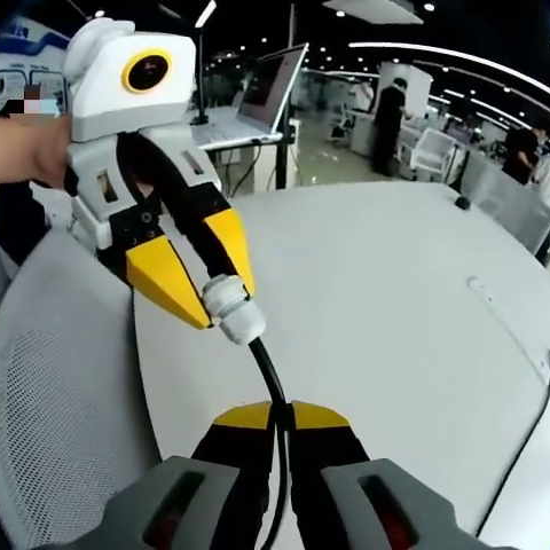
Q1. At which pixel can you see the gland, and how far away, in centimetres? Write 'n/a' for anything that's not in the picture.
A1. (232, 313), 10.3cm

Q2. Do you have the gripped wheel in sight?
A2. No.

